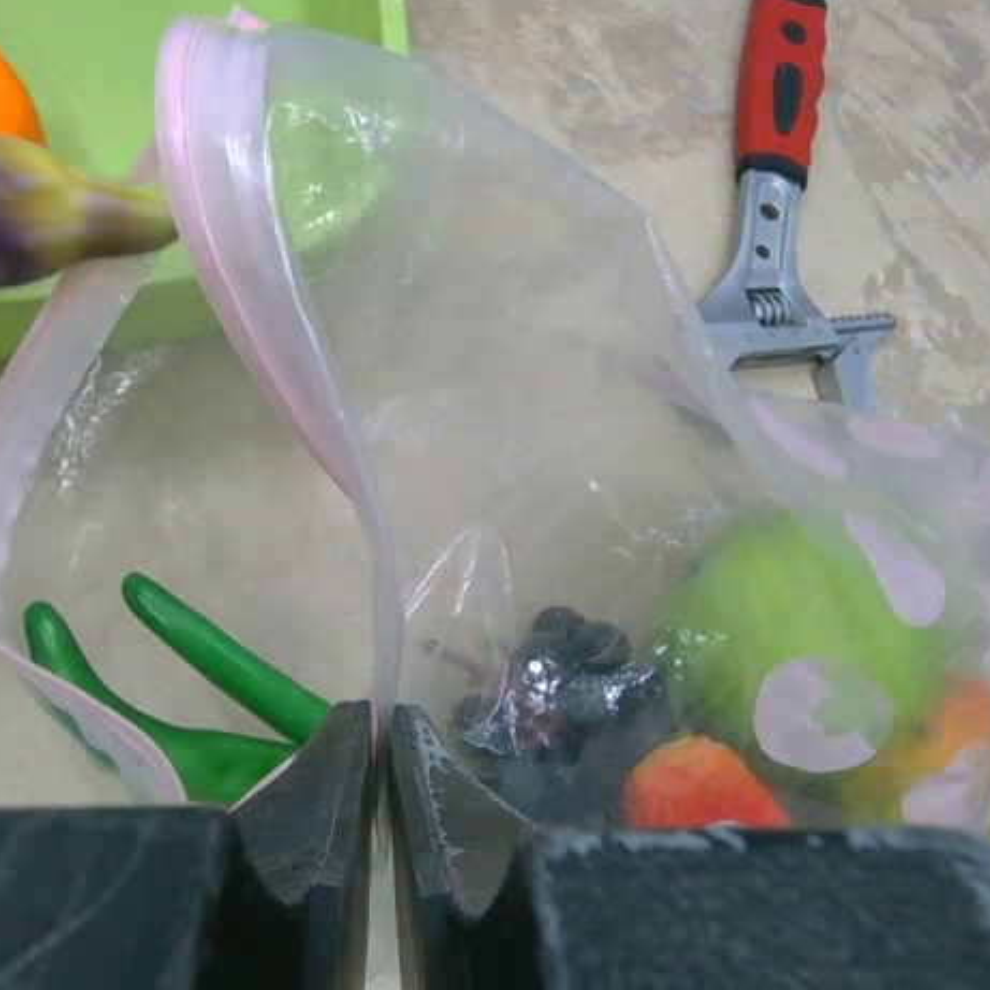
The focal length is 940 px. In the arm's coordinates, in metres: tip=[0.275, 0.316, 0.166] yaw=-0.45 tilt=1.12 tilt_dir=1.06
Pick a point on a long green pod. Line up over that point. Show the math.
Long green pod: at (228, 666)
Where the gripper would land: (314, 786)
Offset right in the image ≈ -0.027 m
Offset up in the image ≈ 0.024 m
Image right, in the arm's axes = (cos(yaw), sin(yaw)) = (cos(-0.45), sin(-0.45)) = (0.900, -0.435)
Image up, in the arm's axes = (-sin(yaw), cos(yaw)) = (0.435, 0.900)
Move = offset right × image right + offset up × image up = -0.027 × (0.900, -0.435) + 0.024 × (0.435, 0.900) = (-0.014, 0.033) m
New position = tip + move = (0.275, 0.316) + (-0.014, 0.033) = (0.261, 0.349) m
Distance to move = √((-0.014)² + 0.033²) = 0.036 m
Lined up before moving (within 0.02 m)? 0.036 ≥ 0.02, so no
